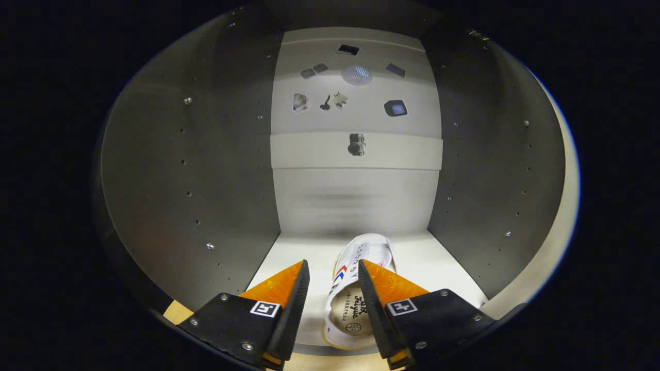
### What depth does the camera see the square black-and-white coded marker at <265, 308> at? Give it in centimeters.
6.2 centimeters

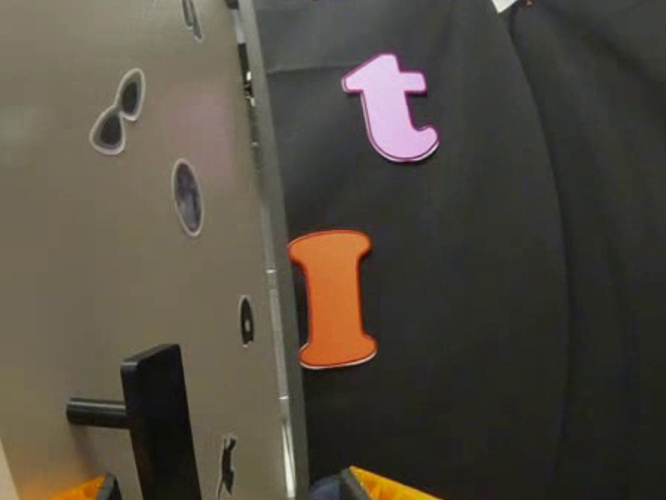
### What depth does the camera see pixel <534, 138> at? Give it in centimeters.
101.1 centimeters

